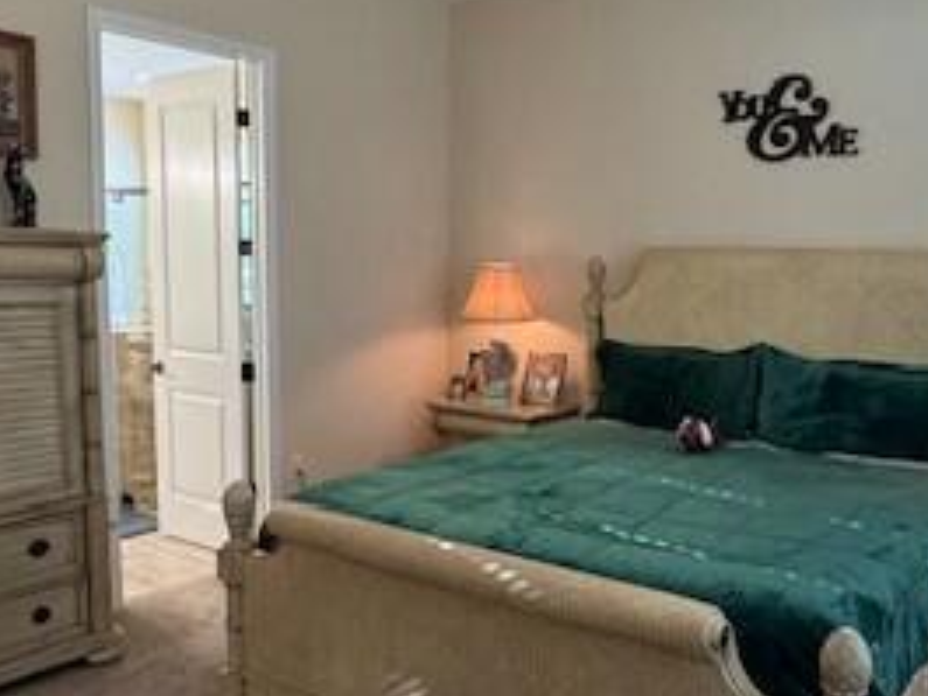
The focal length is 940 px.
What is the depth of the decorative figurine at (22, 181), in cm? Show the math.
Edges: (12, 146), (28, 228)
True span ≈ 27.4 cm
Apparent span = √((28 - 12)² + (228 - 146)²) = 84 px
Depth = focal length × true span / apparent span = 940 × 27.4 / 84 = 306.6 cm
